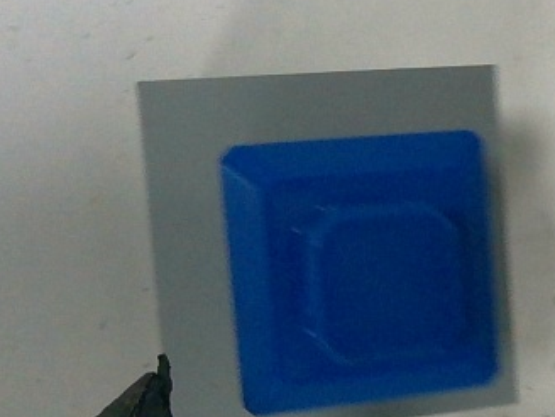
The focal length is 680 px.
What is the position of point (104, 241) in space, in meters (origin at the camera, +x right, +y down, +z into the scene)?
(-0.058, 0.011, 0.238)

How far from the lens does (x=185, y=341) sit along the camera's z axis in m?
0.167

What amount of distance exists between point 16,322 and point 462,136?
17.9 cm

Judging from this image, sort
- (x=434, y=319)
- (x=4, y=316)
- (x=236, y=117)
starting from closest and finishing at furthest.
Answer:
(x=434, y=319) → (x=236, y=117) → (x=4, y=316)

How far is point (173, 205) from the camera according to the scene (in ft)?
0.551

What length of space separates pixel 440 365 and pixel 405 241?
24 millimetres

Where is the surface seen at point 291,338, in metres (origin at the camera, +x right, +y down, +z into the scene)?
(0.003, 0.021, 0.109)

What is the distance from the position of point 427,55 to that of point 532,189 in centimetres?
6.4

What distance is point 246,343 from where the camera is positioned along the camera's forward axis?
4.57 inches

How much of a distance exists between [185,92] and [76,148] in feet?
0.275

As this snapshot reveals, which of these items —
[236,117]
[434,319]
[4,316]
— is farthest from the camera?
[4,316]

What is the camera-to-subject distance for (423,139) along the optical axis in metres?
0.112

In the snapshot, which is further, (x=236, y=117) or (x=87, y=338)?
(x=87, y=338)

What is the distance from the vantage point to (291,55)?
24.1 cm

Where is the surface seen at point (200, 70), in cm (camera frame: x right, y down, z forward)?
(-2.6, -4.8, 24.1)

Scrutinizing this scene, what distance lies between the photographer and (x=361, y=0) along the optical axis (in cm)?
24.1

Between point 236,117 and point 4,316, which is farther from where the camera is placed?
point 4,316

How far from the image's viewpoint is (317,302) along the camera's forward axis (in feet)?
0.325

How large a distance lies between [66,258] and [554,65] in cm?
18.9

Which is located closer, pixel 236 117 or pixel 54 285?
pixel 236 117

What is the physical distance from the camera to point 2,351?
9.31 inches

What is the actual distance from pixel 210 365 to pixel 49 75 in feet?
0.404

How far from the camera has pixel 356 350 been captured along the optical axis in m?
0.099
